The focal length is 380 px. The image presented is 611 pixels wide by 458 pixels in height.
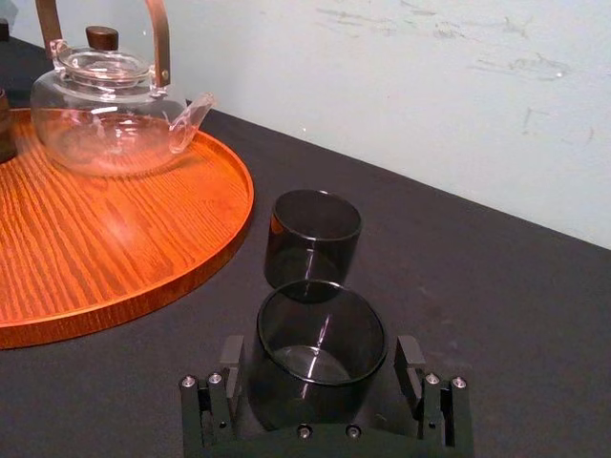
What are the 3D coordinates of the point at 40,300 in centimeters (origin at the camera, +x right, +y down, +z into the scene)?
(-16.7, 4.1, 23.2)

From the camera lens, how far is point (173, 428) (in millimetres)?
188

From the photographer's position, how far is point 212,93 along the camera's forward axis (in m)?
0.563

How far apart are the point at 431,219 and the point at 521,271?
0.323ft

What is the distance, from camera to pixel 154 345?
0.224 metres

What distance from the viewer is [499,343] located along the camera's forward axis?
0.887 ft

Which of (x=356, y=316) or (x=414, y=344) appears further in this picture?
(x=356, y=316)

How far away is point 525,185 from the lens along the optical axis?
43.2 cm

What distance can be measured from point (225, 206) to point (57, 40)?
0.735 ft

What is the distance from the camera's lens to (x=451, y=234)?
0.382 metres

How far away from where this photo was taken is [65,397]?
19.2 cm

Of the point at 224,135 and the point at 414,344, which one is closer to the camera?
the point at 414,344

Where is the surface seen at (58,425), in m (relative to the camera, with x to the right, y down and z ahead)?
(-0.121, 0.093, 0.181)

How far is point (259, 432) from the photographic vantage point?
7.57 inches

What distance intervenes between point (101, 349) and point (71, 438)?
0.050 m

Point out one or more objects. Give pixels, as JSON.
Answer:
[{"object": "glass", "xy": [320, 334]}]

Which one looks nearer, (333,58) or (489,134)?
(489,134)

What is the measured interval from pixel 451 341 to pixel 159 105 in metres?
0.321
